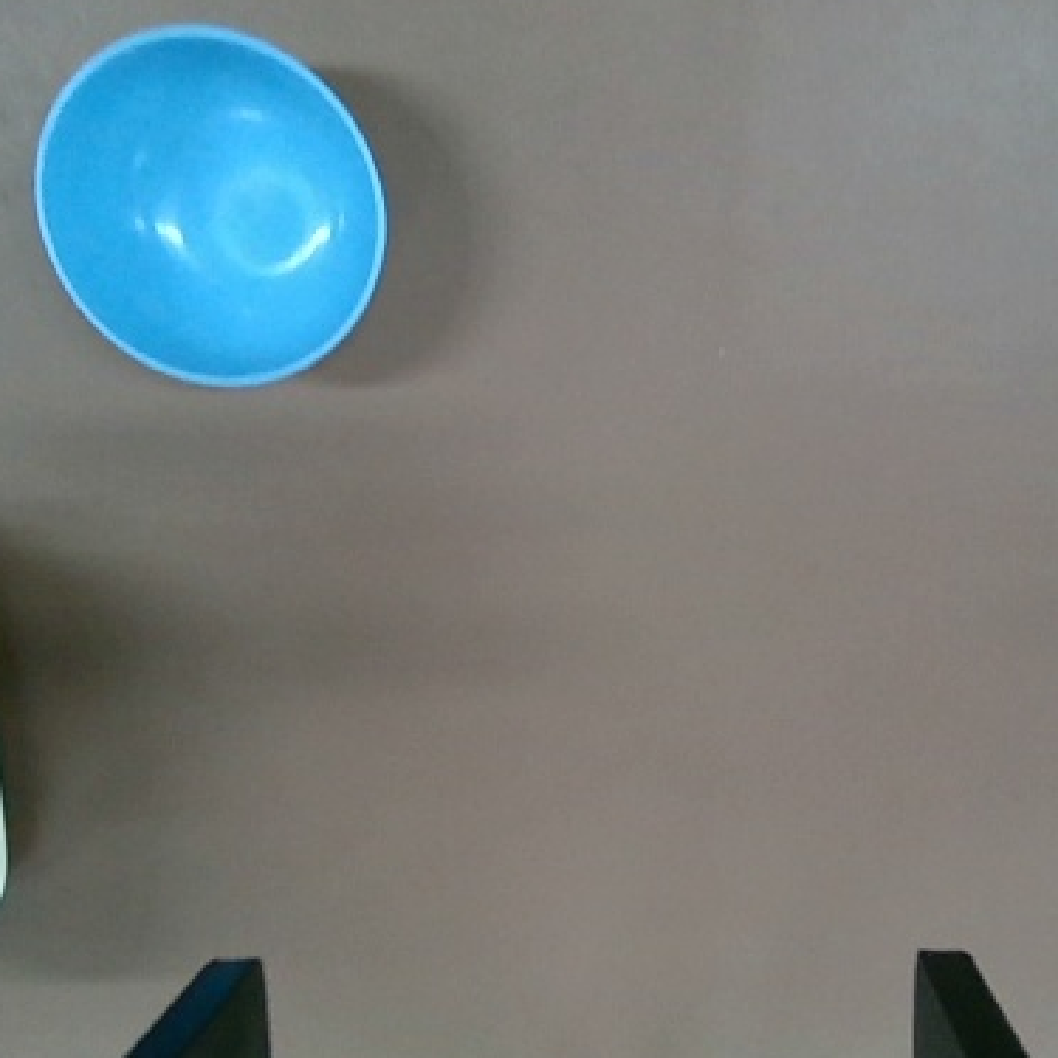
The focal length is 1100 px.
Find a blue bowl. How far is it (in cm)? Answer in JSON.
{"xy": [210, 184], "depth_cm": 47.1}
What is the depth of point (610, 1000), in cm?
61.1
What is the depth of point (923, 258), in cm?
49.8
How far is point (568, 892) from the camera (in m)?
0.589
